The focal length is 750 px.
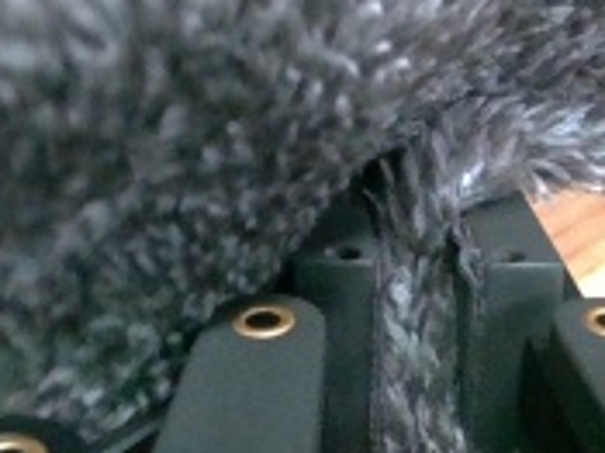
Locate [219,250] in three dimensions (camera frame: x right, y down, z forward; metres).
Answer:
(-0.009, 0.003, 0.082)

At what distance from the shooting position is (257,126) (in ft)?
0.246

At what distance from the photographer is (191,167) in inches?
2.93

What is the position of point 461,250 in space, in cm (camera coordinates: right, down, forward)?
(1.9, 0.3, 8.9)

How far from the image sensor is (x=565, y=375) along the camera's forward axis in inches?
2.77

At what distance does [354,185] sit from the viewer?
9.8 centimetres

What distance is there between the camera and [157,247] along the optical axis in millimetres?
78

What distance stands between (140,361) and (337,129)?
0.033 m

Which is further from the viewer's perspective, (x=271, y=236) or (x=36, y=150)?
(x=271, y=236)

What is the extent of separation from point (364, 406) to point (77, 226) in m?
0.039

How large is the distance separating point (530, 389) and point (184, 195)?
0.043 meters

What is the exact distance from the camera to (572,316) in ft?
0.247

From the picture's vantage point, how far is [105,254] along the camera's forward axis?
0.076m

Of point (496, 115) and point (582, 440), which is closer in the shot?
point (582, 440)

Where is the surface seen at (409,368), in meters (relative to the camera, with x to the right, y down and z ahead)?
(0.013, 0.017, 0.090)

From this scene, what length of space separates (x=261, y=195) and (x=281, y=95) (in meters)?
0.012

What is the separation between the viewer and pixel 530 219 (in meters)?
0.092

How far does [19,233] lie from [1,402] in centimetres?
2.0

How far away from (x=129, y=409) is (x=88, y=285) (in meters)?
0.016

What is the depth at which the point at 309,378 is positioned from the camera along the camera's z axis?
0.068m
